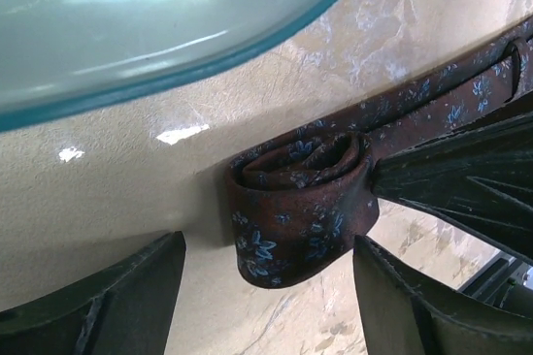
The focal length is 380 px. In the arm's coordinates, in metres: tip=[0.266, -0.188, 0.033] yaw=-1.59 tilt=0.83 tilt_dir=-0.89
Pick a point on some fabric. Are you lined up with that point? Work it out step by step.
Fabric: at (302, 200)
Going straight down, the gripper lands at: (266, 242)
Offset right in the picture: about 0.006 m
Offset up in the picture: about 0.021 m
Picture right, in the arm's axes = (cos(yaw), sin(yaw)) = (cos(-1.59), sin(-1.59)) = (-0.019, -1.000)
Picture up, in the arm's axes = (-sin(yaw), cos(yaw)) = (1.000, -0.019)
Move = offset right * picture right + offset up * picture up = 0.006 * (-0.019, -1.000) + 0.021 * (1.000, -0.019) = (0.021, -0.006) m
Target = tip + move = (0.266, -0.188) + (0.021, -0.006) = (0.287, -0.194) m
Length of the move = sqrt(0.021^2 + (-0.006)^2) = 0.022 m
Lined up (within 0.02 m)? 0.022 >= 0.02, so no
